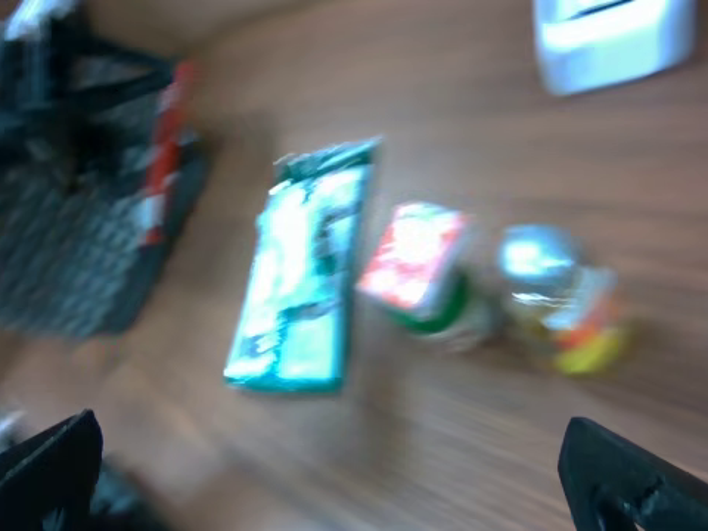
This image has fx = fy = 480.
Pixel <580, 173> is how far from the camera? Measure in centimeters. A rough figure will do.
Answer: 41
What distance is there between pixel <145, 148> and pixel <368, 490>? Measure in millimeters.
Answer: 336
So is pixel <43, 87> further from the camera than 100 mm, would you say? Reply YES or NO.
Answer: YES.
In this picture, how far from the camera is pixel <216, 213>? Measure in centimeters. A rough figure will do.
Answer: 67
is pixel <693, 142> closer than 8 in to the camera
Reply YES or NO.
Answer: NO.
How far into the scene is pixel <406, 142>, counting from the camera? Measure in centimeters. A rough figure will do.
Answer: 54
